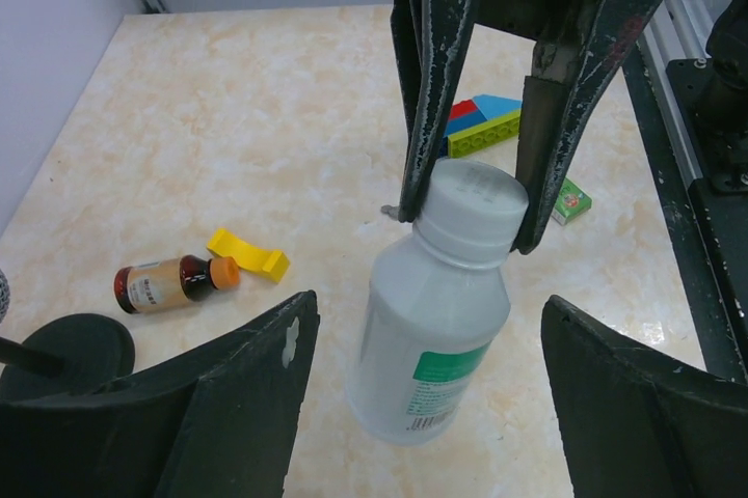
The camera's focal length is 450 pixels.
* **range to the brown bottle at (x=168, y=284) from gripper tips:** 33.7 cm.
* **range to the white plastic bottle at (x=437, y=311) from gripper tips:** 2.7 cm.
